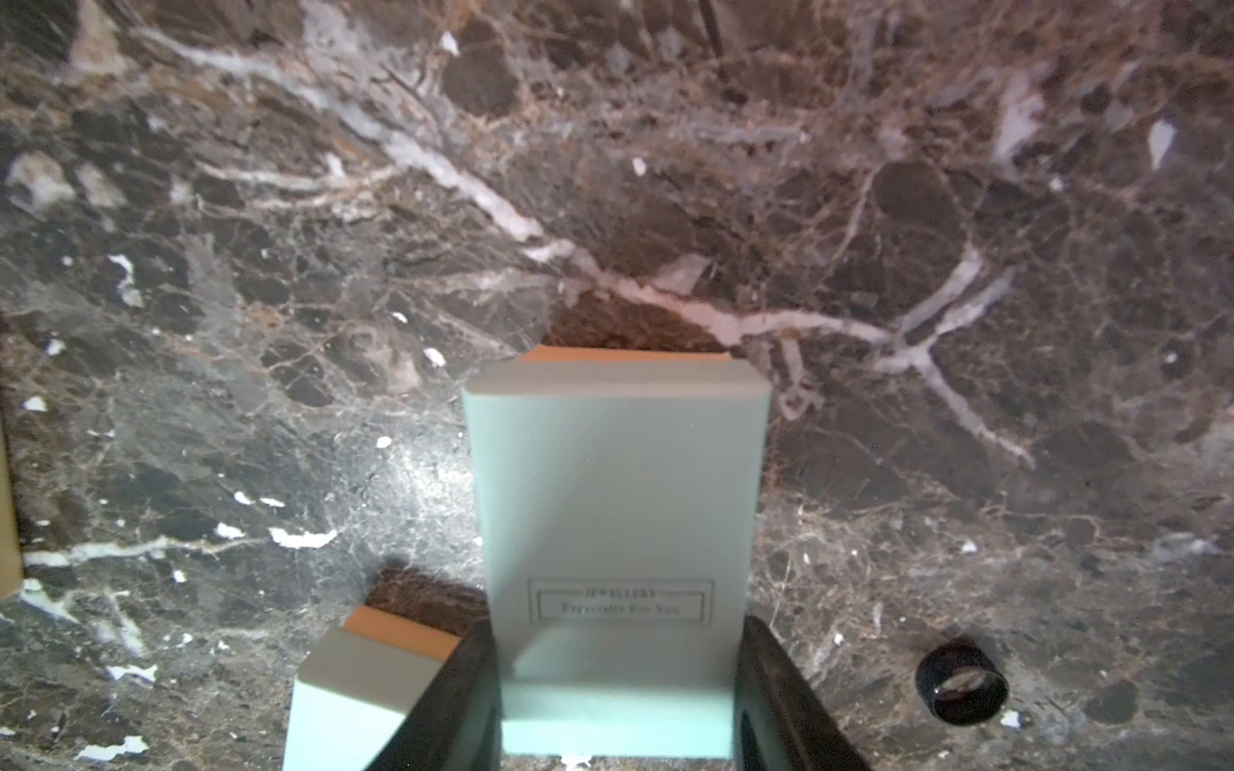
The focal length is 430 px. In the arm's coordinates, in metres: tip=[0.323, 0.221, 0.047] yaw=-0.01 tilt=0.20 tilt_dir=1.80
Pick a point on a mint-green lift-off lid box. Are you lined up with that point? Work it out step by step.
Mint-green lift-off lid box: pixel (614, 451)
Spot straight below the gripper: (613, 643)
Error right in the picture ≈ 0.000 m
Error up in the picture ≈ 0.046 m
Picture right, in the arm's axes = (cos(yaw), sin(yaw)) = (cos(-0.01), sin(-0.01)) = (1.000, -0.010)
Picture up, in the arm's axes = (-sin(yaw), cos(yaw)) = (0.010, 1.000)
Move = error right × picture right + error up × picture up = 0.000 × (1.000, -0.010) + 0.046 × (0.010, 1.000) = (0.000, 0.046) m
Target = tip + move = (0.323, 0.221) + (0.000, 0.046) = (0.323, 0.267) m
Length of the move = √(0.000² + 0.046²) = 0.046 m
Lined up (within 0.02 m)? 0.046 ≥ 0.02, so no
